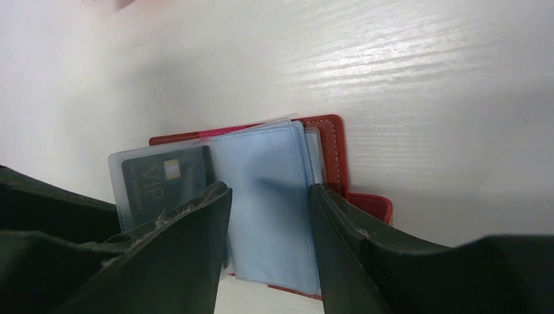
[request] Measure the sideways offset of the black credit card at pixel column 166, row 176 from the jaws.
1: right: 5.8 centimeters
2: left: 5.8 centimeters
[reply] 2
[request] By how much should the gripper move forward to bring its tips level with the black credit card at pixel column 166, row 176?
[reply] 0.9 centimeters.
